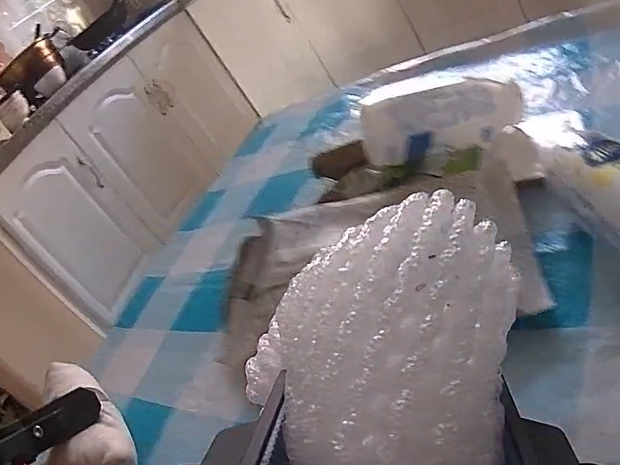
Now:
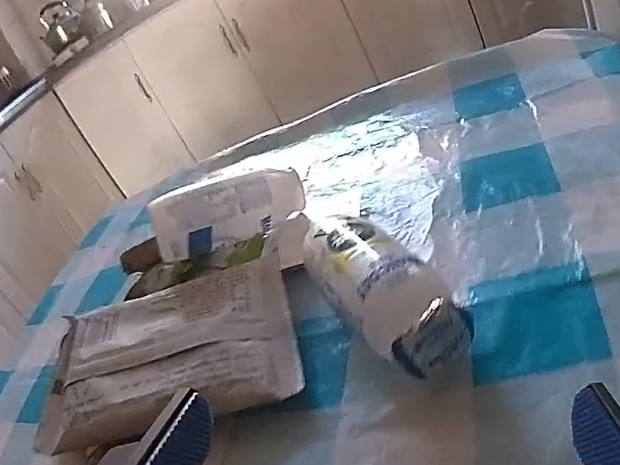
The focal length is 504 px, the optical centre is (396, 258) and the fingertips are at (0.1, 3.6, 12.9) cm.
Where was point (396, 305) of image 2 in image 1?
out of view
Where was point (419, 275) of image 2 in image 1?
out of view
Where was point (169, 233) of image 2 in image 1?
[386, 135]
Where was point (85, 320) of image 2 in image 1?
[283, 221]
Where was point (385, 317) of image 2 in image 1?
out of view
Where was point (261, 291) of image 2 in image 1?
[491, 202]
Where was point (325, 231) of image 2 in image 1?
[570, 145]
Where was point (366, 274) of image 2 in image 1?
out of view
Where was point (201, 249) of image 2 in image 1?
[418, 155]
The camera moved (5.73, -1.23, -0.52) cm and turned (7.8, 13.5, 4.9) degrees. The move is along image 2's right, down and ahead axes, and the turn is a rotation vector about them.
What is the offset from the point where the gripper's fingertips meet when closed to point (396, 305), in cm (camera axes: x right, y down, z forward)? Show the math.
Same point in image 1: out of view, so can't triangulate
Depth ≈ 18.5 cm
Right of the camera = (x - centre x) · depth / focal length = (396 - 396) · 18.5 / 504 = 0.0 cm
Down from the camera = (y - centre y) · depth / focal length = (305 - 258) · 18.5 / 504 = 1.7 cm
Offset = (right, down, depth) - fingertips = (0.0, 1.7, 18.5) - (0.1, 3.6, 12.9) = (-0.1, -1.9, 5.6) cm
Would closing now pinch that exact spot? no
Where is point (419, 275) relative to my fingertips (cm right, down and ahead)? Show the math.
Same point in image 1: out of view, so can't triangulate
Depth ≈ 19.3 cm
Right of the camera = (x - centre x) · depth / focal length = (419 - 396) · 19.3 / 504 = 0.9 cm
Down from the camera = (y - centre y) · depth / focal length = (275 - 258) · 19.3 / 504 = 0.7 cm
Offset = (right, down, depth) - fingertips = (0.9, 0.7, 19.3) - (0.1, 3.6, 12.9) = (0.8, -2.9, 6.4) cm
Would closing now pinch that exact spot? no
